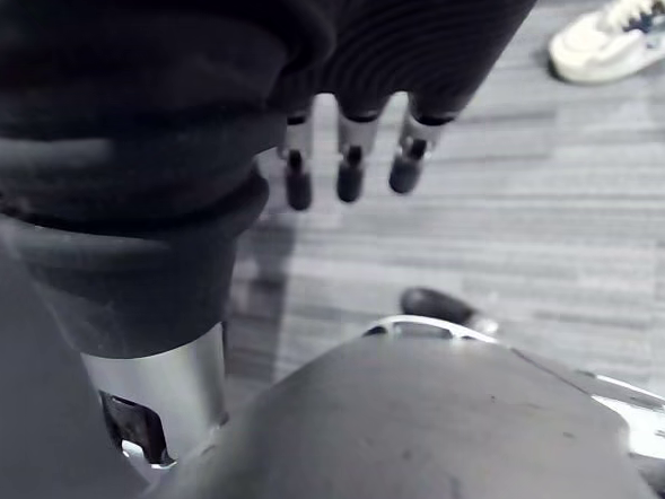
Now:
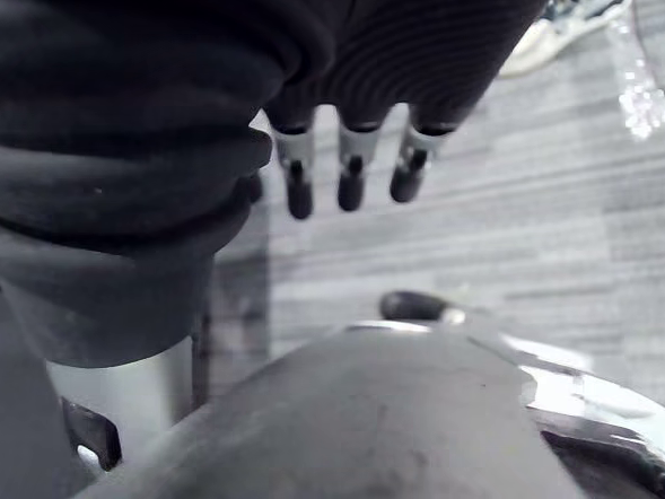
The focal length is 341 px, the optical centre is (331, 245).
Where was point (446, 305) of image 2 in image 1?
[474, 312]
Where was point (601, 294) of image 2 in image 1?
[636, 329]
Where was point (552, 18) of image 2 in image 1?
[647, 30]
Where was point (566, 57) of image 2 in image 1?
[650, 74]
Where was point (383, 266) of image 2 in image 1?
[410, 260]
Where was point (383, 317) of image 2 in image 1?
[401, 311]
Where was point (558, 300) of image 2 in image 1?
[589, 328]
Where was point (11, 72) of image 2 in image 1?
on the gripper
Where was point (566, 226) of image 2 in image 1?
[614, 253]
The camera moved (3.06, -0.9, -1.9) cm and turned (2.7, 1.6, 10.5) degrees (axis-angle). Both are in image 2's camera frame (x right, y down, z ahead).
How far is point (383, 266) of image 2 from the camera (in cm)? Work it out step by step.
Same point in image 1: (410, 260)
Lens distortion: small
With the camera's turn undone = (410, 260) rotated by (-2.7, -1.6, -10.5) degrees = (403, 262)
Disparity in x = 403 - 383 = 20 px
Pixels from centre = 403 - 331 = 72 px
Depth = (focal length * move right - pixels from centre * move ahead) / disparity = (341 * 3.06 - 72 * (-1.9)) / 20 = (1043.46 - (-136.8)) / 20 = 1180.26 / 20 = 59.0 cm
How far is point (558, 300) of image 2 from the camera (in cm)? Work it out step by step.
Same point in image 1: (589, 328)
Lens distortion: small
With the camera's turn undone = (589, 328) rotated by (-2.7, -1.6, -10.5) degrees = (589, 296)
Disparity in x = 589 - 558 = 31 px
Pixels from centre = 589 - 331 = 258 px
Depth = (focal length * move right - pixels from centre * move ahead) / disparity = (341 * 3.06 - 258 * (-1.9)) / 31 = (1043.46 - (-490.2)) / 31 = 1533.66 / 31 = 49.5 cm
